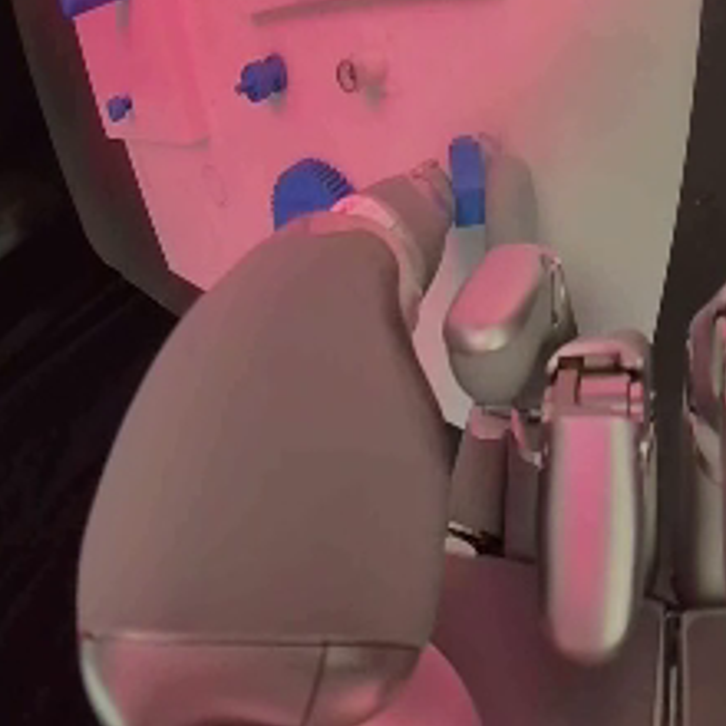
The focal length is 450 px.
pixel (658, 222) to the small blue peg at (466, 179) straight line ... 5.9 cm.
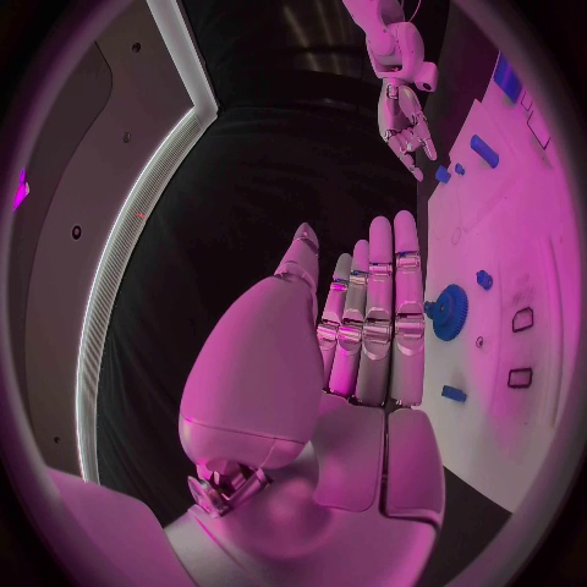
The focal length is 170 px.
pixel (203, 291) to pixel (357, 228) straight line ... 66.3 cm.
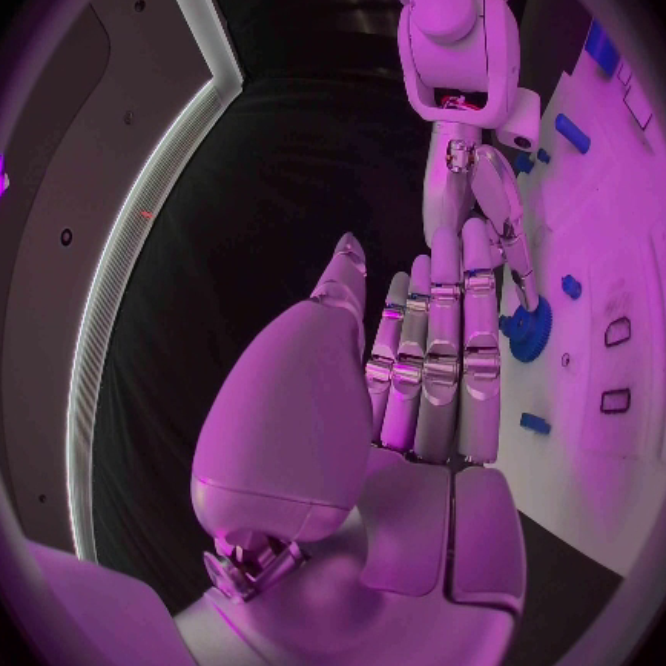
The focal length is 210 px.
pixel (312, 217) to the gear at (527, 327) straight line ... 64.9 cm.
